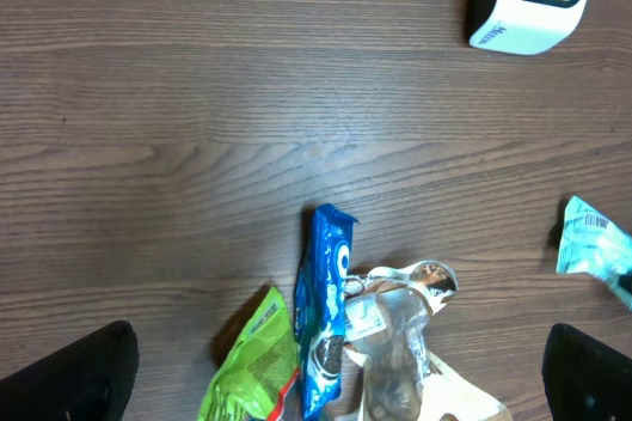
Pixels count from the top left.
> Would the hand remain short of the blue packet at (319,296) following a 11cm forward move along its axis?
Yes
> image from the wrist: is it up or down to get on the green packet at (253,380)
Down
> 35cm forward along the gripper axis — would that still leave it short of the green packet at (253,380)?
No
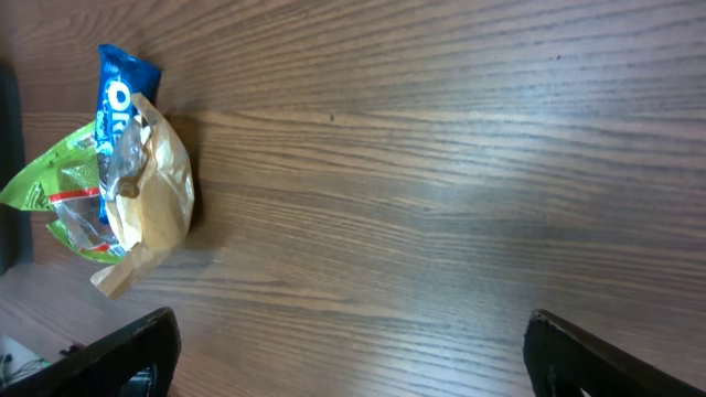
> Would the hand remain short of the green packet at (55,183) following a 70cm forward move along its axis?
No
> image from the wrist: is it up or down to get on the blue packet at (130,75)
Up
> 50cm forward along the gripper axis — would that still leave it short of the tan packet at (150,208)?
No
